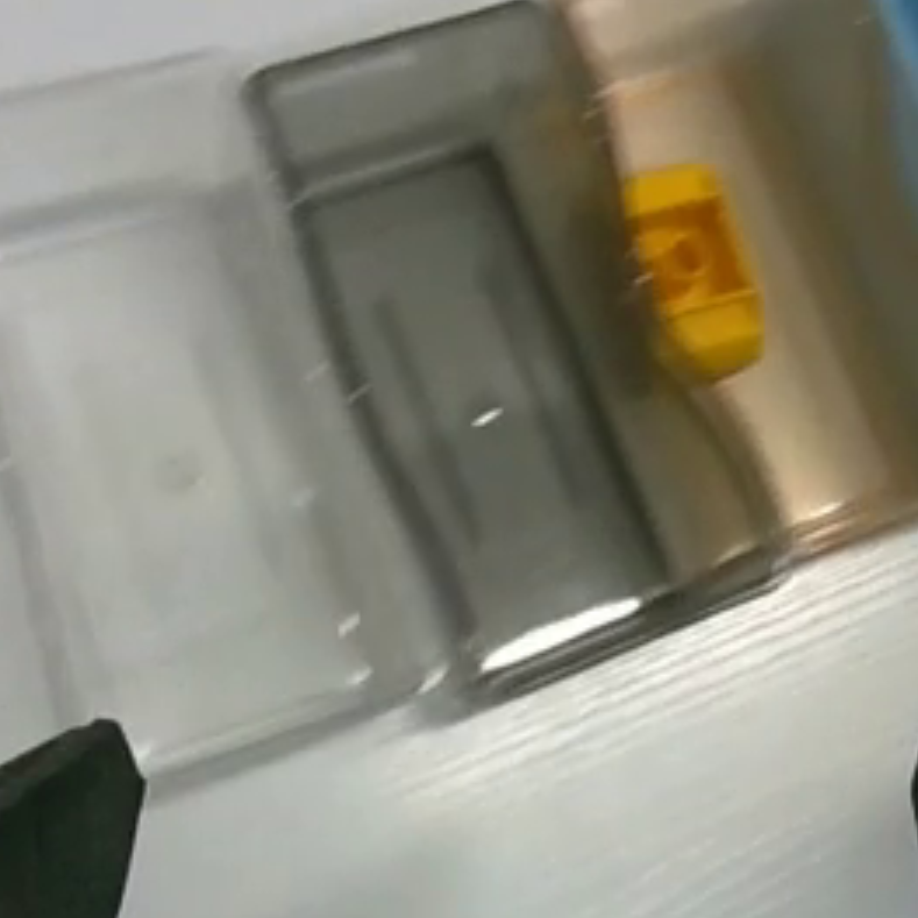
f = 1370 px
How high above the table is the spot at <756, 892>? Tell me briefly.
It's 0.000 metres up.
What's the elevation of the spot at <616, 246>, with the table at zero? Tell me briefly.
It's 0.031 metres up.
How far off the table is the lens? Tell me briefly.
The camera is at 0.372 metres.
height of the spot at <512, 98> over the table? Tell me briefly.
It's 0.029 metres up.
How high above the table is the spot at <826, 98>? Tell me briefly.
It's 0.041 metres up.
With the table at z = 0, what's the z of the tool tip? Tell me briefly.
I'd estimate 0.224 metres.
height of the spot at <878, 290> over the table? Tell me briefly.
It's 0.025 metres up.
